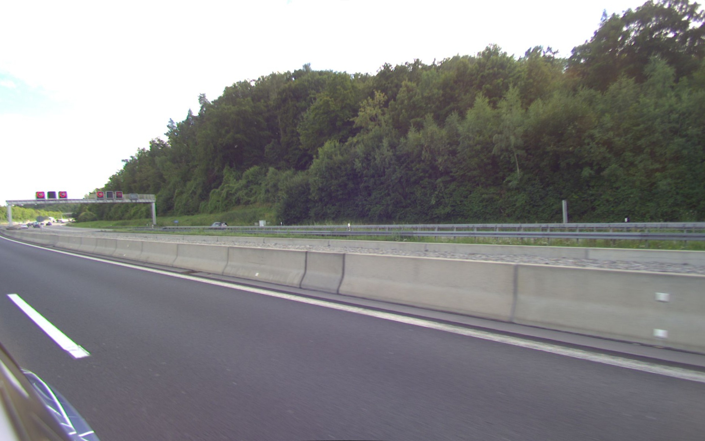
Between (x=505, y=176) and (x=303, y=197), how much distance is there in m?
30.6

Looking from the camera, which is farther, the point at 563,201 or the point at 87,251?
the point at 563,201

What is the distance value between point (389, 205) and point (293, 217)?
19.5 meters

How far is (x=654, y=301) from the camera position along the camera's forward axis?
4.45m

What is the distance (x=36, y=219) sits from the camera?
4135 centimetres

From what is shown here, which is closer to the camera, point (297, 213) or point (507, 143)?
point (507, 143)

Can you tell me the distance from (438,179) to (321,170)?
56.6 ft

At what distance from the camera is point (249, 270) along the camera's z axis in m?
9.99

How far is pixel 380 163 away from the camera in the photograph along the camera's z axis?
46.7 meters

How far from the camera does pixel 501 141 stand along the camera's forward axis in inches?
1434

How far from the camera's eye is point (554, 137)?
34.0 meters

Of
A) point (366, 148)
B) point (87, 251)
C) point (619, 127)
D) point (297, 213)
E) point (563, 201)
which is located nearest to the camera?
point (87, 251)

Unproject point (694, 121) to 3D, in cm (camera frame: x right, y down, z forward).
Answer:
(2706, -739, 2856)

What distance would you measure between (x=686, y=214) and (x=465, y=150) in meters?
19.2

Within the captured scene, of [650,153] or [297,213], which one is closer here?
[650,153]

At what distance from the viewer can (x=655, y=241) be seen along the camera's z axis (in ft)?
56.1

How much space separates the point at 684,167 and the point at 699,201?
110 inches

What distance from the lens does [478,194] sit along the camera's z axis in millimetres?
39822

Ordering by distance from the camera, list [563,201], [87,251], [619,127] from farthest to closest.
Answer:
1. [563,201]
2. [619,127]
3. [87,251]

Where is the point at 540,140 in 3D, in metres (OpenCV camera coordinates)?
(18.65, -7.40, 35.26)

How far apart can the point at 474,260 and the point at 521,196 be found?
3219 centimetres

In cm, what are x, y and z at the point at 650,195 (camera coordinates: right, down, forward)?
(2514, -193, 3040)

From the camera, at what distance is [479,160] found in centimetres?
3819
